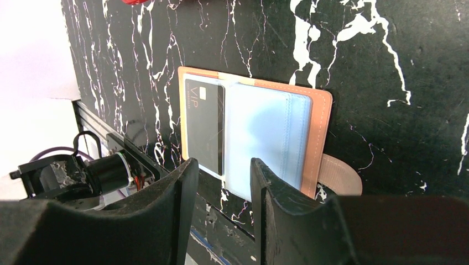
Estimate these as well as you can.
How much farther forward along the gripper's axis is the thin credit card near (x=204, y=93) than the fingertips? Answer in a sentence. The gripper's remaining advance to be level with the thin credit card near (x=204, y=93) is 8.6 centimetres.
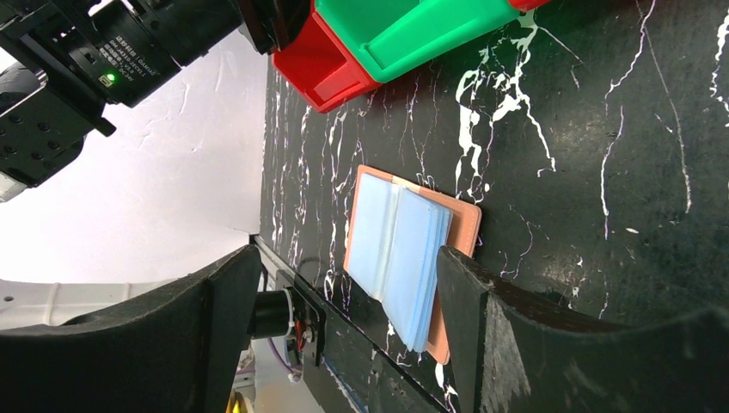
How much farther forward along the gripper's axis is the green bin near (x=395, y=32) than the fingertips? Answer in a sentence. The gripper's remaining advance to be level with the green bin near (x=395, y=32) is 13.9 centimetres.
